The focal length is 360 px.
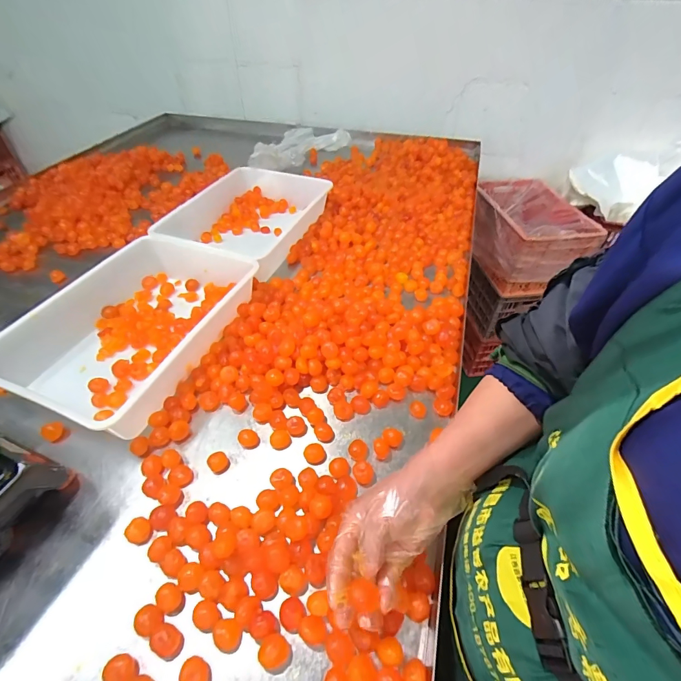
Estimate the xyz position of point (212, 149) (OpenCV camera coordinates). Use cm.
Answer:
(-55.8, -83.0, 157.6)

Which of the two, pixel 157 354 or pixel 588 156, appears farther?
pixel 588 156

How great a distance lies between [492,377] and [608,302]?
18.0 centimetres

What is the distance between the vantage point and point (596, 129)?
1.37 meters

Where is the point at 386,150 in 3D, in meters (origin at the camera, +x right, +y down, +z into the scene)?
(0.174, -0.725, 1.386)

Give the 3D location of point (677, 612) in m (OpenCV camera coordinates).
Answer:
(0.134, 0.108, 0.144)

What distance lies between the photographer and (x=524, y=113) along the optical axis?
4.612ft

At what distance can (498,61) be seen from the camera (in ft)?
4.22

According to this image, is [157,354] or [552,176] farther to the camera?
[552,176]

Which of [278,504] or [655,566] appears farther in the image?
[278,504]

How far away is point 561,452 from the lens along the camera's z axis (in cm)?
25.1

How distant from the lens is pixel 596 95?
1.30 meters

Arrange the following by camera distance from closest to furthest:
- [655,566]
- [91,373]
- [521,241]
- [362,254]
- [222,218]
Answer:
[655,566] → [91,373] → [362,254] → [222,218] → [521,241]

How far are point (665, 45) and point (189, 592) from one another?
1880mm

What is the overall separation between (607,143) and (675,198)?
1.57 metres

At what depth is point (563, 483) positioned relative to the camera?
228 mm

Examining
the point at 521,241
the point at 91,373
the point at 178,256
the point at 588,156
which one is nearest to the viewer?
the point at 91,373

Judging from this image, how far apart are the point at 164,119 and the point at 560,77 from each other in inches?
59.64

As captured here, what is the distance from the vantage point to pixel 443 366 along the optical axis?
25.74 inches

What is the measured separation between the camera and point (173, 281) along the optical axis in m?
0.83

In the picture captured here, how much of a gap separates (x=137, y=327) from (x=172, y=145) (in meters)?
1.12

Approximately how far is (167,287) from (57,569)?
53.2 centimetres

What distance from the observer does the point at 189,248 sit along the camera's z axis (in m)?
0.77
